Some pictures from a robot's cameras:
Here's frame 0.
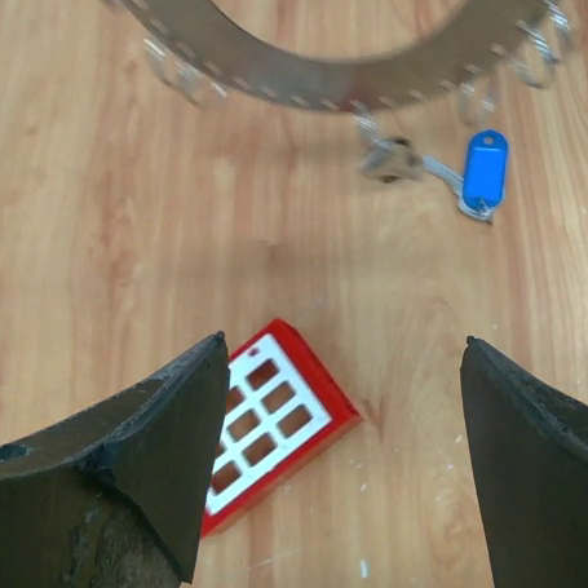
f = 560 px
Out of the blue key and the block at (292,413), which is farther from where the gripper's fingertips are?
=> the blue key
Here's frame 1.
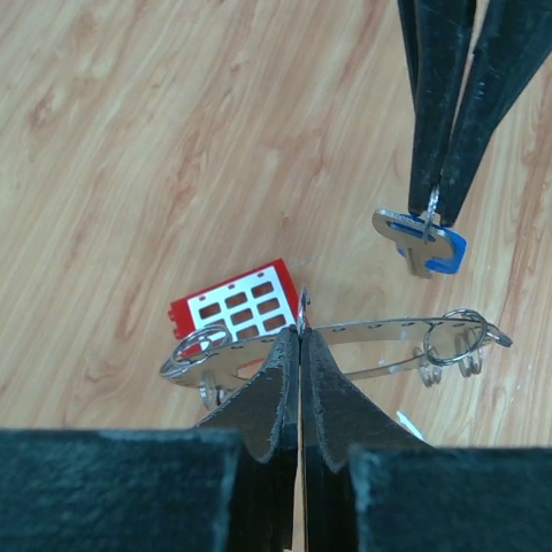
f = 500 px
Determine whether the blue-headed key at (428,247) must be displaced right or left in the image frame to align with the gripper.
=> left
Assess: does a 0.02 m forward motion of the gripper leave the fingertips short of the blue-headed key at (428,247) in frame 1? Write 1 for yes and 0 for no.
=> 0
